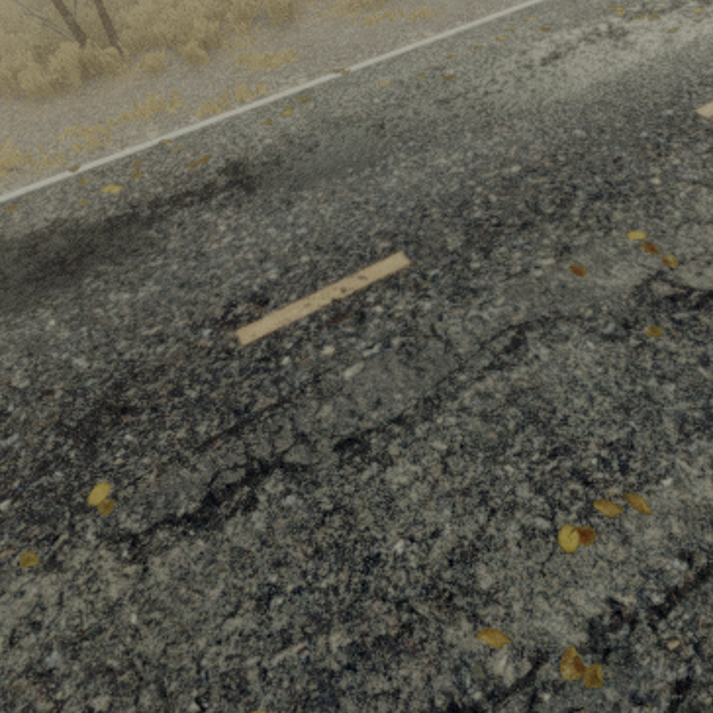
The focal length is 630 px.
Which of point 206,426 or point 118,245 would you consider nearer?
point 206,426

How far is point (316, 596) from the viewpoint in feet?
12.0

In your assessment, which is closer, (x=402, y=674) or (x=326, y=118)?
(x=402, y=674)

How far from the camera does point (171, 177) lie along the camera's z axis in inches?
260

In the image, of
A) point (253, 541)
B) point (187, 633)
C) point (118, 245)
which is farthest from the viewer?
point (118, 245)

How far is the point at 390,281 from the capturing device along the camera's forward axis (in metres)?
5.03

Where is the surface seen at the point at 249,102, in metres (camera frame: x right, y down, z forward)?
(-1.34, -3.25, 7.78)

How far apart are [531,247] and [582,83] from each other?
282 cm

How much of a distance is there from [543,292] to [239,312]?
240 centimetres

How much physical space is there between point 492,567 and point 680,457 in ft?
4.45

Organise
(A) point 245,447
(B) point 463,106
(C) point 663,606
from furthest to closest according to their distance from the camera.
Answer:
(B) point 463,106, (A) point 245,447, (C) point 663,606

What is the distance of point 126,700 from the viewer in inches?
137

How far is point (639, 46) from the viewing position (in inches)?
272

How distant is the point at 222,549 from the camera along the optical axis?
12.7 ft

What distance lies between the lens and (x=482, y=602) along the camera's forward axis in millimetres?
3493

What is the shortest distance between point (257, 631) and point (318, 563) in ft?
1.51

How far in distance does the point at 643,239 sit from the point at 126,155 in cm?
559

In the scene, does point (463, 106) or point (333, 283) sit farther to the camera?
point (463, 106)

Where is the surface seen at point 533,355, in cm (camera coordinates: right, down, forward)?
(126, -2, 438)

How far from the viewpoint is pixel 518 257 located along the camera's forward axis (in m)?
4.99

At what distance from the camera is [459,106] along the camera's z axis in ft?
21.7

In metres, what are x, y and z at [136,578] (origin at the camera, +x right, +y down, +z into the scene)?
(-1.25, 1.25, 3.86)

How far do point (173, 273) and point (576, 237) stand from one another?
3460 mm
